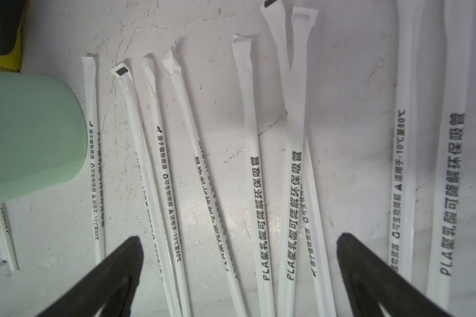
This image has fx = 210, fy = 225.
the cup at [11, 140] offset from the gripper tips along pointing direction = 0.066 meters
